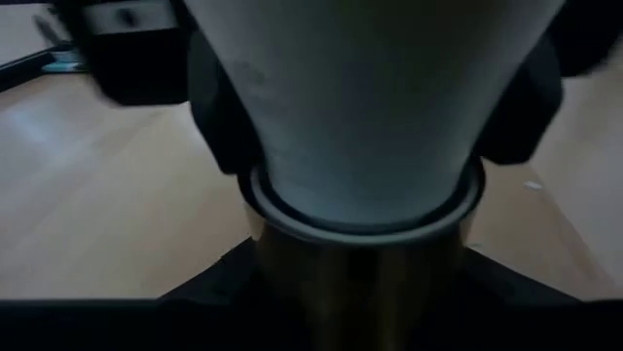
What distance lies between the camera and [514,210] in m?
0.149

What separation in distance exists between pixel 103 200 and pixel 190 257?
2.99 inches

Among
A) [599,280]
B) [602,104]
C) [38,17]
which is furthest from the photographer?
[38,17]

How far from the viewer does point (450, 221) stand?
5.7 cm

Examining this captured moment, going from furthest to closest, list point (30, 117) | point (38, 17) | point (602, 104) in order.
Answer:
point (38, 17)
point (30, 117)
point (602, 104)

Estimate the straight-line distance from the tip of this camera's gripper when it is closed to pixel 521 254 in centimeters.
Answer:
7.8

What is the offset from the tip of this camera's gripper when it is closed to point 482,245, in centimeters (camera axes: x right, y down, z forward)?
(6.2, 0.9, 2.4)

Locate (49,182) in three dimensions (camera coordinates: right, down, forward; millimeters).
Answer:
(-162, 3, 191)

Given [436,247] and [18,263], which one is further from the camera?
[18,263]

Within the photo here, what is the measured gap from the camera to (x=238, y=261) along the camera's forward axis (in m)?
0.073

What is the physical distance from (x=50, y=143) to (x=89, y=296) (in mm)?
166

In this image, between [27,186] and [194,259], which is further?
[27,186]

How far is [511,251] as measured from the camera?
130 mm

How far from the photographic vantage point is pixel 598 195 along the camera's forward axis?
0.153 m

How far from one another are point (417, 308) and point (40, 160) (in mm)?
257

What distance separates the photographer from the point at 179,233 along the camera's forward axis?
0.150 metres

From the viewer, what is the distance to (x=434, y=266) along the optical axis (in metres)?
0.061

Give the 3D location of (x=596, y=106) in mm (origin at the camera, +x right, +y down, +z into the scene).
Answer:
(202, -51, 223)

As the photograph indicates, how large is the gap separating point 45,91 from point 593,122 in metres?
0.479

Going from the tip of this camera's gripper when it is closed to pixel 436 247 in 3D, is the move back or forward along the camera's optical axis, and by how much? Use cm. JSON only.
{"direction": "back", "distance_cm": 5.2}

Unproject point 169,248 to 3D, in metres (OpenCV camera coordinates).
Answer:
(-0.066, 0.032, 0.143)

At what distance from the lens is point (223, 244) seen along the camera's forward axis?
0.143 meters

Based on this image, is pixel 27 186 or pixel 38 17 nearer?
pixel 27 186

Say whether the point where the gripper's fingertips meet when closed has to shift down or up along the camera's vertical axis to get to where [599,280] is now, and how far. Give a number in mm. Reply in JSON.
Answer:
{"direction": "down", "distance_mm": 19}

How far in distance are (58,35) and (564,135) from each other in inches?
21.44

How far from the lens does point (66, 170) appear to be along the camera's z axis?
0.661 feet

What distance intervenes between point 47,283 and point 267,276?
12.3 centimetres
